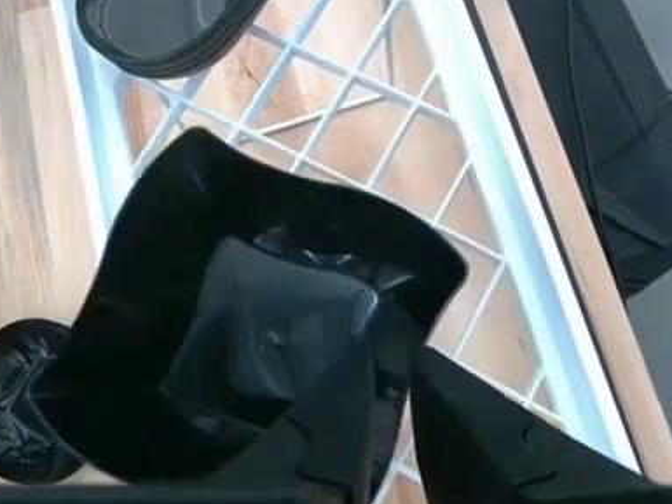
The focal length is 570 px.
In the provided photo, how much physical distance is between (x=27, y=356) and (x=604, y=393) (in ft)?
0.95

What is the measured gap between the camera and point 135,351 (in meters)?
0.15

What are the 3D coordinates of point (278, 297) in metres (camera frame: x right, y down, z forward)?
(-0.015, 0.012, 0.149)

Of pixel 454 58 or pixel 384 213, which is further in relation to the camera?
pixel 454 58

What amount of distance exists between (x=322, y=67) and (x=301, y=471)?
348mm

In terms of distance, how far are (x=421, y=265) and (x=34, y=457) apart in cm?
26.5

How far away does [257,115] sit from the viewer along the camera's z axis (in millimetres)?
376

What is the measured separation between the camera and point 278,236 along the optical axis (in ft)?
0.49

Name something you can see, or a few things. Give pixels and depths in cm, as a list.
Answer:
- glossy black mini plate (250,320): 14.9 cm

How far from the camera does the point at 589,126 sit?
0.70 meters

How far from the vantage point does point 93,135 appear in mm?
201

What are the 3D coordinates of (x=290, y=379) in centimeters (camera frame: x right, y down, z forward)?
(-1.2, 3.3, 14.5)

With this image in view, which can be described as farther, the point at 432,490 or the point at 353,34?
the point at 353,34

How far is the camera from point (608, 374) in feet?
0.99

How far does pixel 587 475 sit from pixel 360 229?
0.09m

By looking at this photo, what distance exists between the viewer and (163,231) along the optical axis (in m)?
0.15

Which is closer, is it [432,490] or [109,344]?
[432,490]

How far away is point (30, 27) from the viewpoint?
39.9 centimetres
